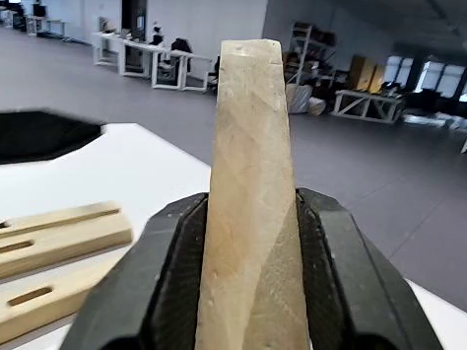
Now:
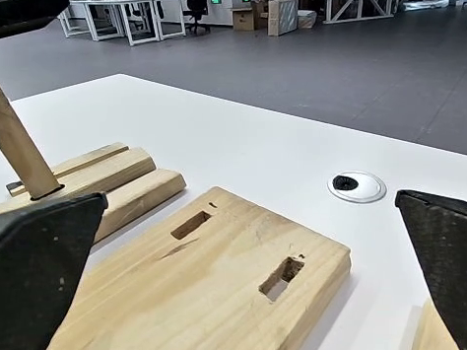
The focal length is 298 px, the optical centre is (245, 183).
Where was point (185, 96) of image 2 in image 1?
[196, 161]
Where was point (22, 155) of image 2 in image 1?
moved
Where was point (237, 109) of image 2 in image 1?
hidden
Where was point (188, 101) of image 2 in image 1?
[197, 167]
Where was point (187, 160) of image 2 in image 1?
hidden
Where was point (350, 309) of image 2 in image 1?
out of view
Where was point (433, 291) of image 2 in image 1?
on the gripper
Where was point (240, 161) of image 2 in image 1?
hidden
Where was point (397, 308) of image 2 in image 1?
out of view
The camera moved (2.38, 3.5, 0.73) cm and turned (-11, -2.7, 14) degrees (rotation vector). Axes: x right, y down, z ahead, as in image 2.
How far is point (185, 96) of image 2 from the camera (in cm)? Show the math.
Same point in image 1: (196, 161)
Lens distortion: small
With the camera's turn undone = (196, 161) rotated by (11, 2.7, -14) degrees = (198, 114)
Shift in y = 114 − 96 = 18 px
Pixels from centre = 114 − 183 = -69 px
Depth = (focal length × move down − pixels from centre × move ahead) / shift = (298 × 3.5 − (-69) × 0.73) / 18 = (1043 − (-50.37)) / 18 = 1093.37 / 18 = 60.7 cm
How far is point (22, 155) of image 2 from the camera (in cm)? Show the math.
Same point in image 1: it moved, so can't triangulate
Estimated depth ≈ 25.8 cm
